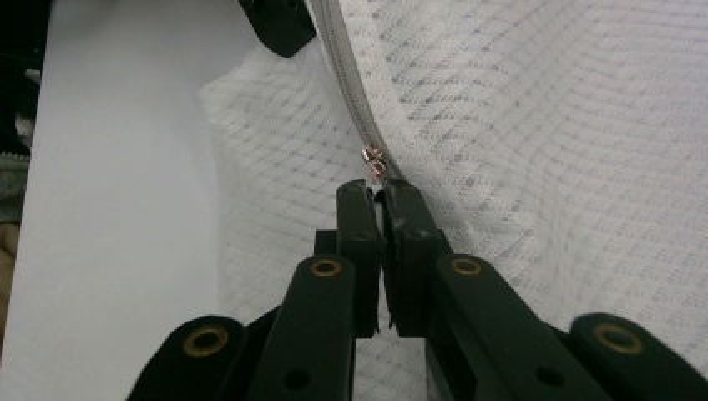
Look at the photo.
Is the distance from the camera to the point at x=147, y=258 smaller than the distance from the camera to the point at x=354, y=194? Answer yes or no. no
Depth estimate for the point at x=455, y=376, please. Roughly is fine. Around 6 centimetres.
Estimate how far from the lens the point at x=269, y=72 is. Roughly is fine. Approximately 17 centimetres.
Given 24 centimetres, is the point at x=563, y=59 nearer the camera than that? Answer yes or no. yes
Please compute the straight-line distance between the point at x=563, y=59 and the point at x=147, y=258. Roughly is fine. ~19 centimetres
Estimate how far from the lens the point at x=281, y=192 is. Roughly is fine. 15 centimetres or so.
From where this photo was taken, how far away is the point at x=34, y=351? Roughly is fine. I'd estimate 15 centimetres.
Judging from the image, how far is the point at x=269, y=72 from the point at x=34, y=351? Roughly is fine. It comes to 16 centimetres.
